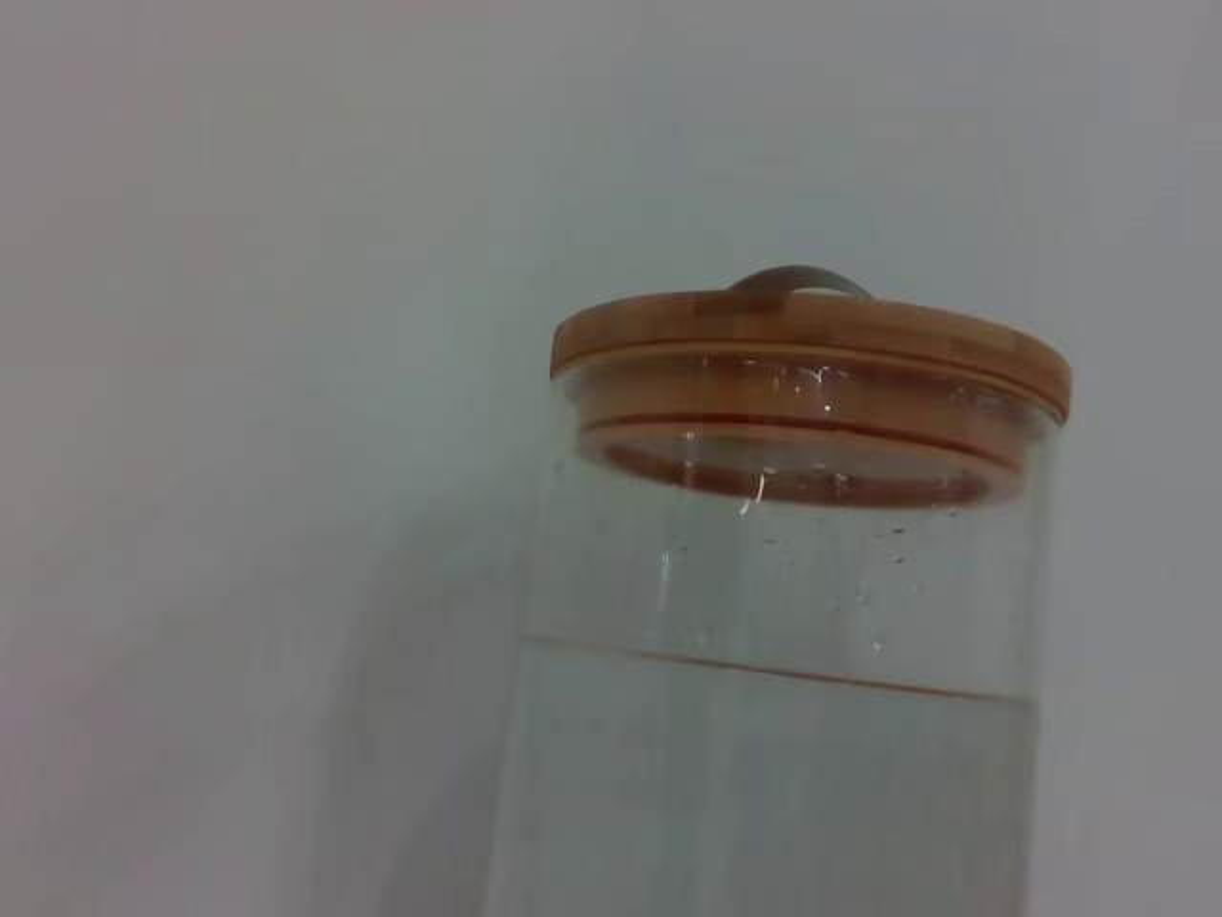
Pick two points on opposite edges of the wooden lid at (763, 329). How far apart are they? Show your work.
Physical size ≈ 12.4 cm
Opposite edges: (580, 313), (1059, 356)
Size in pixels = sqrt((1059 - 580)^2 + (356 - 313)^2) = 481 px
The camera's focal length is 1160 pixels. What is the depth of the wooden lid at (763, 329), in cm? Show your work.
Distance = focal length * physical size / size in pixels = 1160 * 12.4 / 481 = 29.9 cm
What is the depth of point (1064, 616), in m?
0.523
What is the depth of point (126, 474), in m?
0.394
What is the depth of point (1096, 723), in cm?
52.9
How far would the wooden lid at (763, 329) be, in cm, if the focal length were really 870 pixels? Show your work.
Distance = focal length * physical size / size in pixels = 870 * 12.4 / 481 = 22.4 cm
